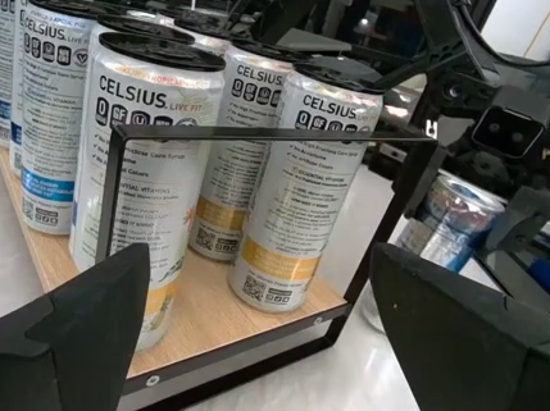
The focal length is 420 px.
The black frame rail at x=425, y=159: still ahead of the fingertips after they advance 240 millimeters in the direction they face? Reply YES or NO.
NO
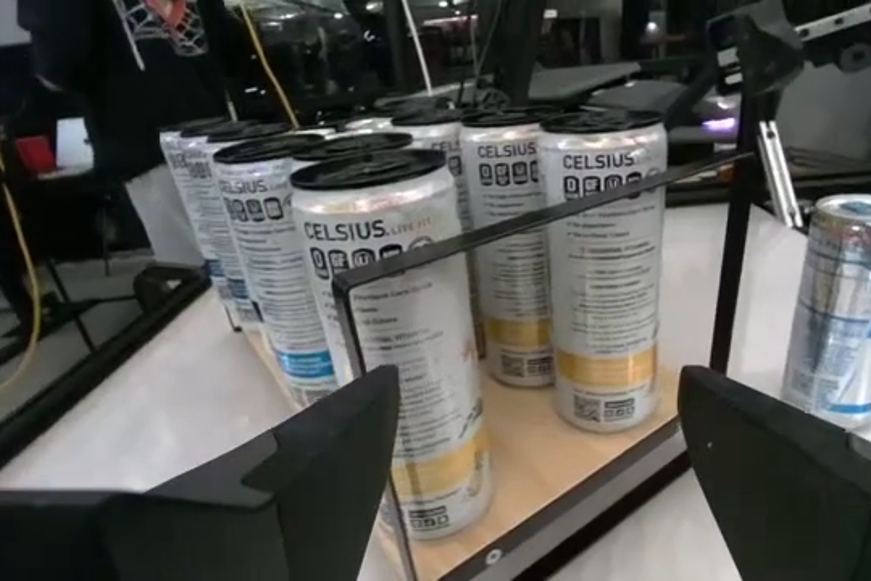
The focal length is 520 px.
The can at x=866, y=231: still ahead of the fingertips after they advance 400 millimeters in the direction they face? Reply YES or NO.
NO
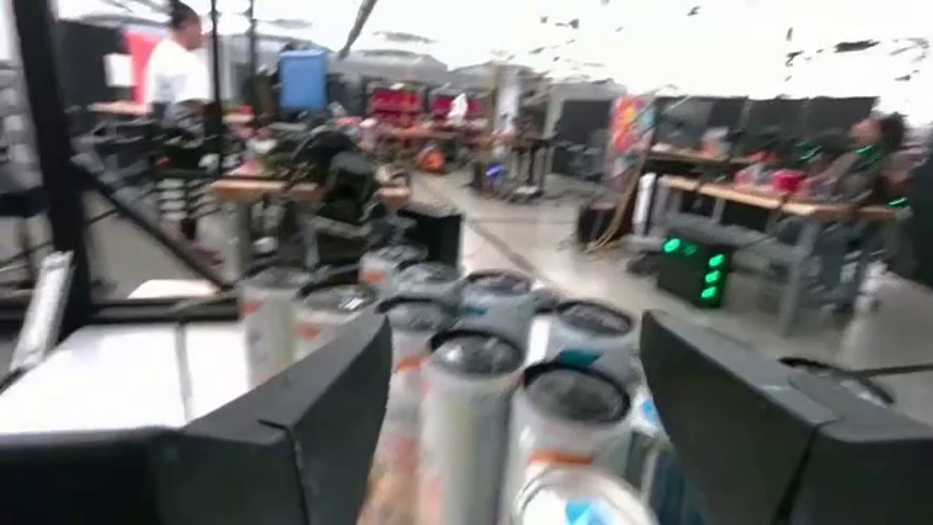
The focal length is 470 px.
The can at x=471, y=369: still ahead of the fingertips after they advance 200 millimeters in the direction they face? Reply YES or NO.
NO
